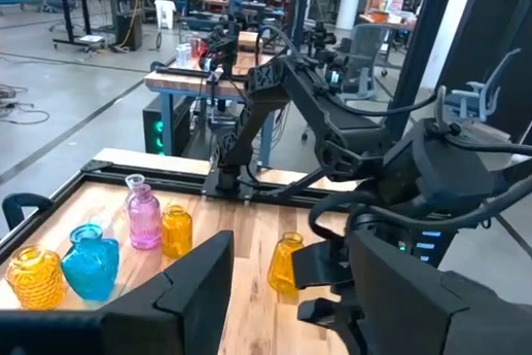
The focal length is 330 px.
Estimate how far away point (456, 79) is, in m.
3.669
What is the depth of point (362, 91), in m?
3.277
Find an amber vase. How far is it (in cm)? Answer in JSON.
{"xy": [34, 274], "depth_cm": 48.6}
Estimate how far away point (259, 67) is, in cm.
52.5
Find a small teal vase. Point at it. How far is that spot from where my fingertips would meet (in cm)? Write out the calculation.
Where the fingertips would meet: at (297, 246), depth: about 11.0 cm
Small teal vase: at (90, 262), depth: about 50.1 cm
Forward = object depth - fingertip depth = 50.1 - 11.0 = 39.1 cm
Right of the fingertips: about -27.7 cm
Down from the fingertips: about 9.4 cm
Distance = sqrt(forward^2 + right^2 + down^2) = sqrt(39.1^2 + (-27.7)^2 + 9.4^2) = 48.8 cm
